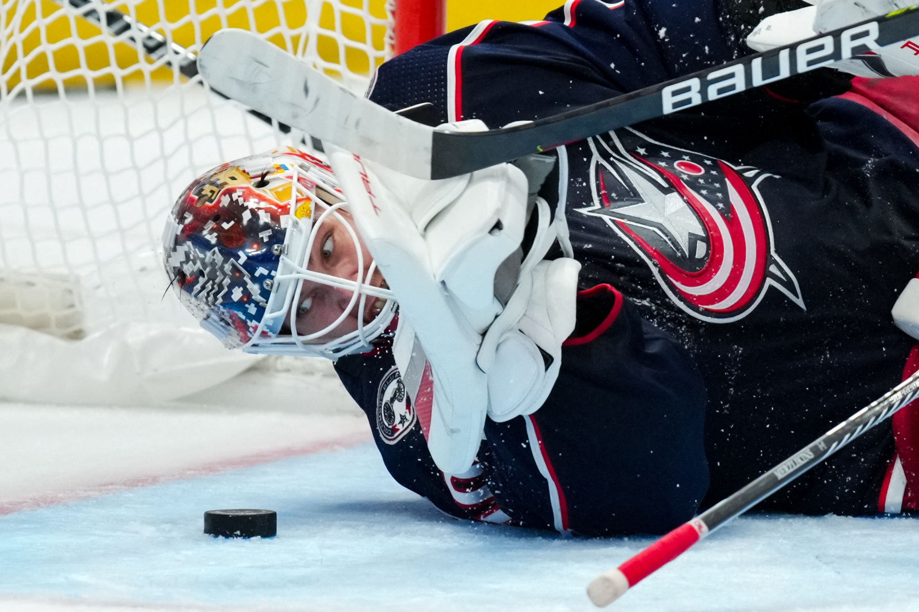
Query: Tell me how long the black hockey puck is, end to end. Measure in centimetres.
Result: 8
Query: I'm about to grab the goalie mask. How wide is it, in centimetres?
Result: 25
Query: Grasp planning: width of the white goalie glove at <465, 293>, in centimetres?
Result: 17
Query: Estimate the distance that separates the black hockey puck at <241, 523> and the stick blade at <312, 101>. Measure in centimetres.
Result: 48
